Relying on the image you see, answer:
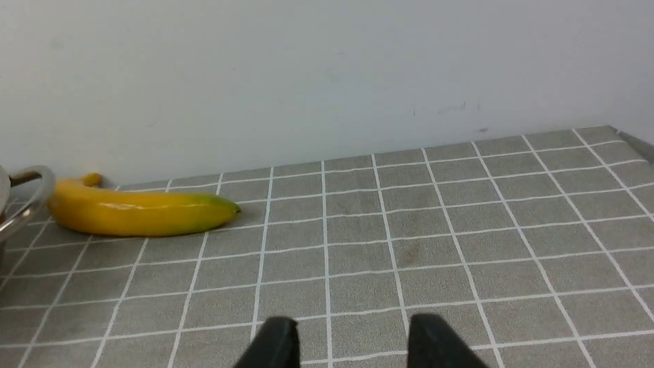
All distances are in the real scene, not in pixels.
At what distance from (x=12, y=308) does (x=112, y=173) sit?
0.183m

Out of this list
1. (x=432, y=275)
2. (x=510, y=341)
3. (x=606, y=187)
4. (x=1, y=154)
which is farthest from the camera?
(x=1, y=154)

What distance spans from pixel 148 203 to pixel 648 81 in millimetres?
452

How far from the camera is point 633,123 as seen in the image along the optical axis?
59.3 centimetres

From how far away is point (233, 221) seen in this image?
1.683 feet

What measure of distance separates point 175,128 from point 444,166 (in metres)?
0.246

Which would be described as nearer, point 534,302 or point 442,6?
point 534,302

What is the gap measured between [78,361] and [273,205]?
0.655 feet

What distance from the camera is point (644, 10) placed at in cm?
53.8

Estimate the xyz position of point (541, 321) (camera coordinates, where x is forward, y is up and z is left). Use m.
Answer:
(0.369, -0.081, -0.127)

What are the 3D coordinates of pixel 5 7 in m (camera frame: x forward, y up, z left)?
(0.515, 0.143, 0.261)

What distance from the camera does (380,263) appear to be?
438 mm

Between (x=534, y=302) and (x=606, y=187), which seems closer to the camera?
(x=534, y=302)

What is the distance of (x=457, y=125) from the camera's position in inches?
23.08

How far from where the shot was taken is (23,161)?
1.920 ft

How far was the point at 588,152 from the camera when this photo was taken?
54.4 centimetres

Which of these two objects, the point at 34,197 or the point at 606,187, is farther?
the point at 606,187

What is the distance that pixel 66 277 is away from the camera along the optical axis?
0.470 metres

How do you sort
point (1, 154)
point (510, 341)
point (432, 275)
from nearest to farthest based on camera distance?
point (510, 341), point (432, 275), point (1, 154)

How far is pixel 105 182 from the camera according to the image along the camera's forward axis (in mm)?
600

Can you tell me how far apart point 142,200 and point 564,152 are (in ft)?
1.178

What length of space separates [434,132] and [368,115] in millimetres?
65

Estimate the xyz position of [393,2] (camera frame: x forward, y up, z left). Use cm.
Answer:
(52.6, 15.1, -5.5)
